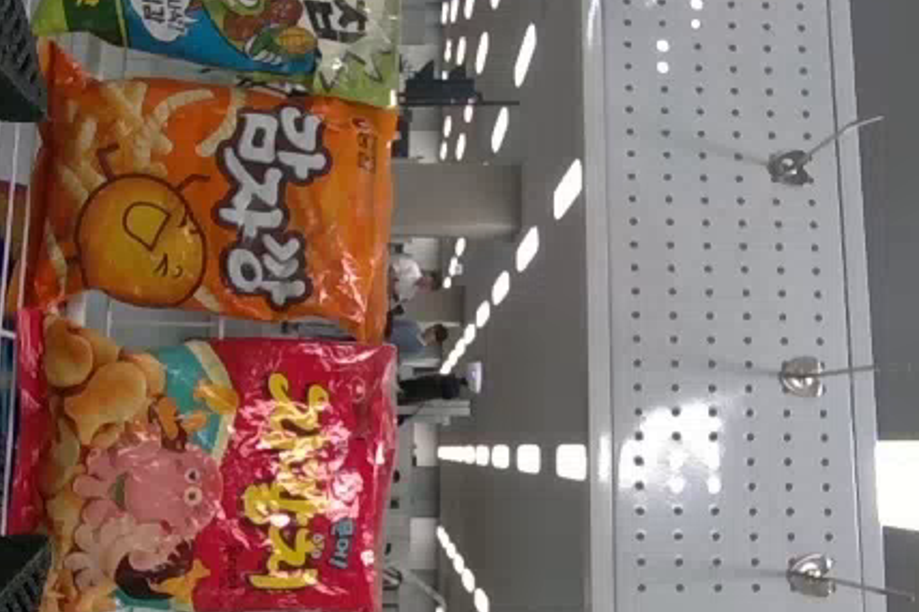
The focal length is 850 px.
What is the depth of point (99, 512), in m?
0.471
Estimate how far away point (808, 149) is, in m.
0.589
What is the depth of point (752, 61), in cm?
59.4
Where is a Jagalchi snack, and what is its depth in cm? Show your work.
Position in the image: (198, 477)
Endpoints: (18, 464), (389, 480)
Apparent size = sqrt((389 - 18)^2 + (480 - 464)^2) = 371 px
True size ≈ 22.8 cm
Depth = focal length * true size / apparent size = 850 * 22.8 / 371 = 52.2 cm
